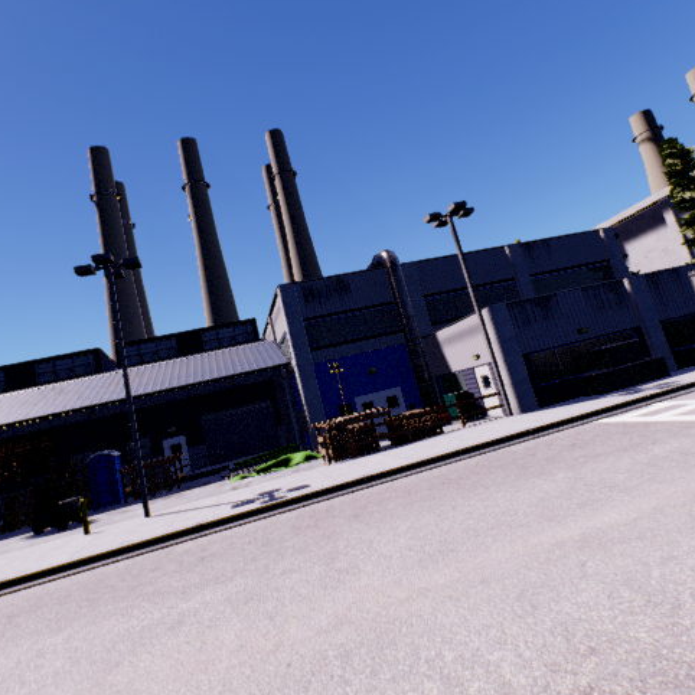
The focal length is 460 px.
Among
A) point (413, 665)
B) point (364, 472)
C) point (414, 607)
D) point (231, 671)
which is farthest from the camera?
point (364, 472)

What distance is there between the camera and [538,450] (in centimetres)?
1363

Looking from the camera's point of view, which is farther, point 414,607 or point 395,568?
point 395,568

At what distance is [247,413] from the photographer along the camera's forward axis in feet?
110

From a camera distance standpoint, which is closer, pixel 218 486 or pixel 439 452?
pixel 439 452

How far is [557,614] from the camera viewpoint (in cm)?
508

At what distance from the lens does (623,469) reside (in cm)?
977

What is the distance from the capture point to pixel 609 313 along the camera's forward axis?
23.2 meters

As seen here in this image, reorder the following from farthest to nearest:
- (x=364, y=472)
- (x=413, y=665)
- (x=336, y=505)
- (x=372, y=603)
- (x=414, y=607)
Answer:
(x=364, y=472), (x=336, y=505), (x=372, y=603), (x=414, y=607), (x=413, y=665)

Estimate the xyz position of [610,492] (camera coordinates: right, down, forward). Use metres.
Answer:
(4.61, 2.52, 8.54)

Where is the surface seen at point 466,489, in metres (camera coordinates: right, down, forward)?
(2.75, 3.28, 11.15)

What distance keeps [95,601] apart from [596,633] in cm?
893

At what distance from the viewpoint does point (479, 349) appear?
76.6ft

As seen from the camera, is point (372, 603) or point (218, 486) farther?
point (218, 486)

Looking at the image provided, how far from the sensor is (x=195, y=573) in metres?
9.59

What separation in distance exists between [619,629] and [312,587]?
4.28 m

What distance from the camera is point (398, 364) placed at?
28.8m

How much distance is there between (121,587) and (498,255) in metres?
28.9

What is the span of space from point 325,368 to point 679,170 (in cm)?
2653

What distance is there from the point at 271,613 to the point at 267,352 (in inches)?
992

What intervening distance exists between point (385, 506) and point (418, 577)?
454cm

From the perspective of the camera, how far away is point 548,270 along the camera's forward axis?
3252 cm

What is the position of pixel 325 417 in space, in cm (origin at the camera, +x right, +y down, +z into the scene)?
(-134, 398, 2695)
